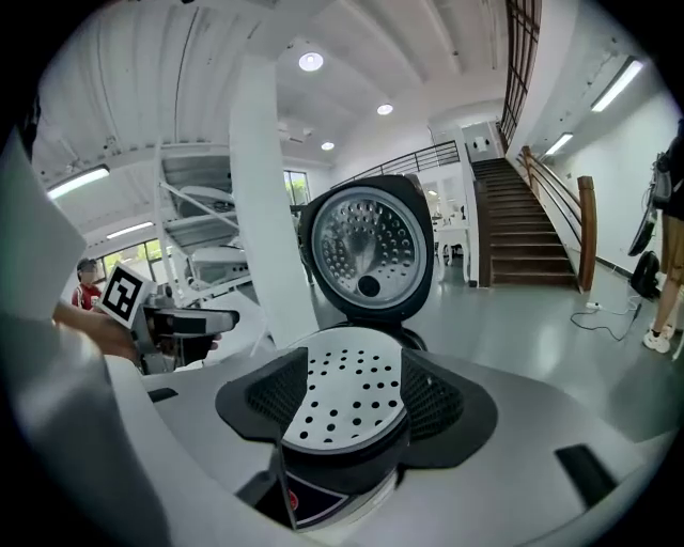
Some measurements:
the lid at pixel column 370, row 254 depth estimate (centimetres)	28.5
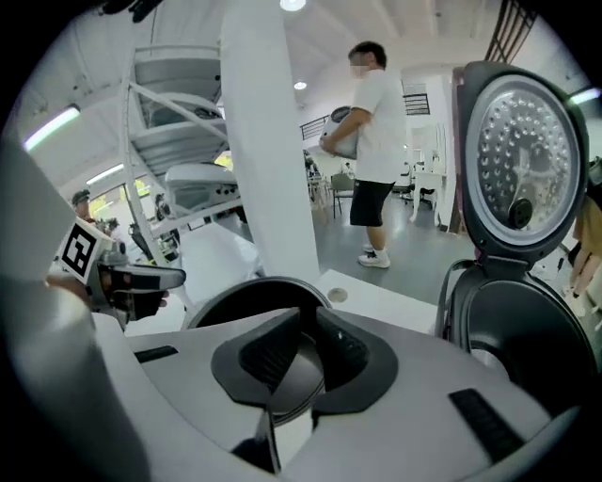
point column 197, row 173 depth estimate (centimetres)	51.5
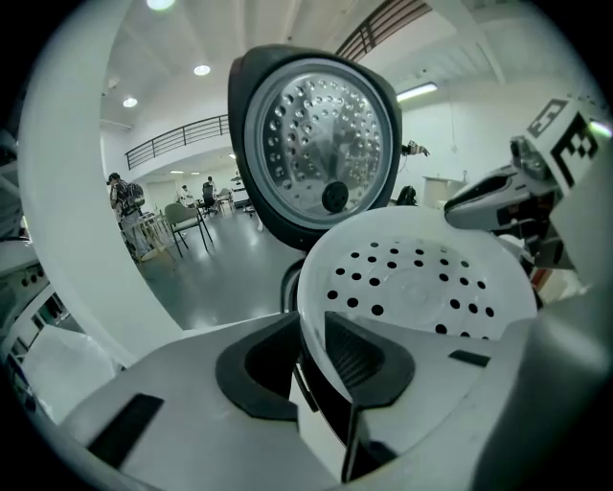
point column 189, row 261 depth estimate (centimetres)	167.3
